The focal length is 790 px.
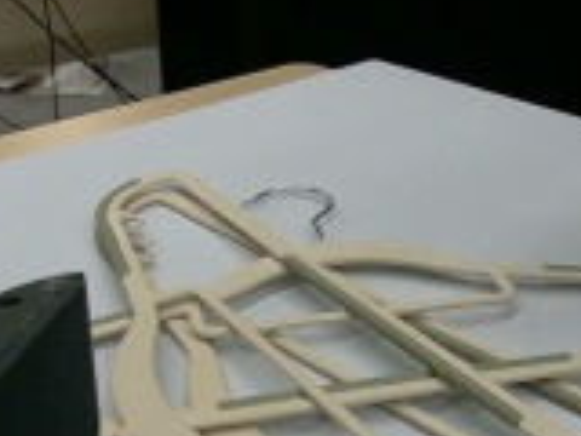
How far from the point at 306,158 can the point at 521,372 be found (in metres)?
0.26

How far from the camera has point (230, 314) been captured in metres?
0.37

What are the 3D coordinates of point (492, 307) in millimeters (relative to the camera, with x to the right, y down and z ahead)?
(99, 44, 379)

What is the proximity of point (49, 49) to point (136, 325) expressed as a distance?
5.420 ft

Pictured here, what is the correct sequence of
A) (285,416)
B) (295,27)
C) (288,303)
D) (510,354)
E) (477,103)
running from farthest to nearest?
(295,27)
(477,103)
(288,303)
(510,354)
(285,416)

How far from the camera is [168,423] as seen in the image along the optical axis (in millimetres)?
300

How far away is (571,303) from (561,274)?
0.02 meters

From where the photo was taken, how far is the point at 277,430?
29.9cm

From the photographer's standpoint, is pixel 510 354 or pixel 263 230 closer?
pixel 510 354

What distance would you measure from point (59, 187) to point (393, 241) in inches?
8.35

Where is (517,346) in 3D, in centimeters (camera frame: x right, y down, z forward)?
(10.3, 5.9, 35.0)

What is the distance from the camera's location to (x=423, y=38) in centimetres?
131.2

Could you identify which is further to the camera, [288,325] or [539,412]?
[288,325]

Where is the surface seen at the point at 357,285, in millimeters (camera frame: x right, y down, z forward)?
(33, 33, 380)

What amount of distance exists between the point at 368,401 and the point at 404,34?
3.647ft

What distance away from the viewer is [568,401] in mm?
311

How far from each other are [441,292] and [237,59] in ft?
4.31

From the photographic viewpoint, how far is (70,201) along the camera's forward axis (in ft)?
1.57

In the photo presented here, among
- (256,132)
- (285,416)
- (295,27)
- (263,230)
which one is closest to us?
(285,416)

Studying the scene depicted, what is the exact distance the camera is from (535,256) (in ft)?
1.40

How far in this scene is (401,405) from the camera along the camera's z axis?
0.31 meters

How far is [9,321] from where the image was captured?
0.278ft
